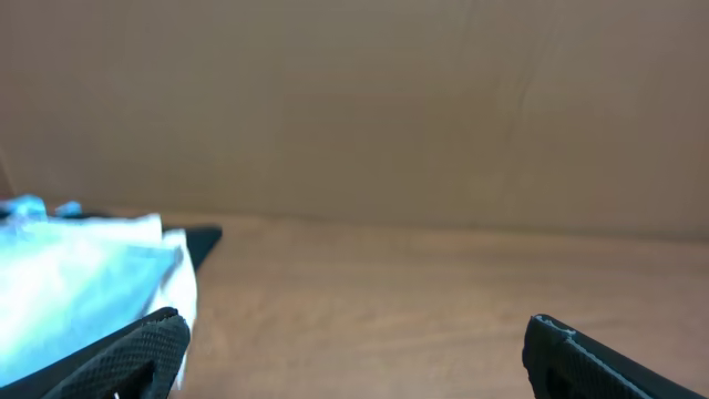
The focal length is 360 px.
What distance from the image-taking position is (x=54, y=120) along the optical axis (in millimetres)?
533

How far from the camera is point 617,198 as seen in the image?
732 millimetres

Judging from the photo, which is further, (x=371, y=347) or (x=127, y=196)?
(x=127, y=196)

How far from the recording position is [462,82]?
564 mm

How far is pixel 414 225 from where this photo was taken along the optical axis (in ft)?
2.236

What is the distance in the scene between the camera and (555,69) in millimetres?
574

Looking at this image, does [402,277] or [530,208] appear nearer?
[402,277]

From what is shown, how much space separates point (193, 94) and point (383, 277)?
388mm

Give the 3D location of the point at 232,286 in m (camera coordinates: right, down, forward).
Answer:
(-0.155, 0.108, 0.451)

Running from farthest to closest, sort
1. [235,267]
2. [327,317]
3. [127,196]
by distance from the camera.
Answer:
[127,196], [235,267], [327,317]

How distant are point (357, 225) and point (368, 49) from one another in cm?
29.5

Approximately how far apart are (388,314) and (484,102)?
374 mm

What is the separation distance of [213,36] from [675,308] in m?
0.784

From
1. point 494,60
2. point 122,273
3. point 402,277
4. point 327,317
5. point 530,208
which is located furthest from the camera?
point 530,208

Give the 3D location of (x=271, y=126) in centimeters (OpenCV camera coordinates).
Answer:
(-13.2, -11.6, 56.6)

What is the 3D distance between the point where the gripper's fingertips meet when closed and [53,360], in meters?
0.263

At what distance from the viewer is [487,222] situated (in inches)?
27.96

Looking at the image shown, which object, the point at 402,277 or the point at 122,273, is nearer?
the point at 122,273

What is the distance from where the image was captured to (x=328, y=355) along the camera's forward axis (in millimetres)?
371

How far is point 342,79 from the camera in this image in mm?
540

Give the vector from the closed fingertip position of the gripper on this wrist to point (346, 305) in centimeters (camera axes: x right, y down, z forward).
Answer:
(-1.1, 9.6, 35.1)

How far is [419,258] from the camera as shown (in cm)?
57.2

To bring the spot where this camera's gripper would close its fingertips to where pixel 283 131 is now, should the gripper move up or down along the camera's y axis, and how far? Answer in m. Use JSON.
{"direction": "up", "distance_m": 0.144}

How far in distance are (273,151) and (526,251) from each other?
478 mm

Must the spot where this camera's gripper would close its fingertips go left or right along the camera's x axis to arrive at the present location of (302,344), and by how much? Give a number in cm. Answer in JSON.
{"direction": "left", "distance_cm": 5.5}

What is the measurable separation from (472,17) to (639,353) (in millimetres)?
492

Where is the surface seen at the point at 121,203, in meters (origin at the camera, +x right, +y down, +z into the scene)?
(-0.398, 0.004, 0.606)
